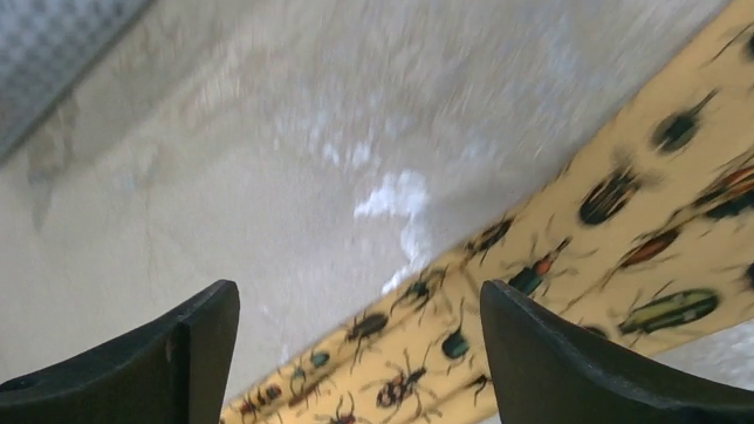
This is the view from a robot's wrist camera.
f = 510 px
The forward offset of the fabric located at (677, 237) from the gripper's fingertips along the tool axis is 19 millimeters.
To bring the tool in line with the fabric, nudge it right.
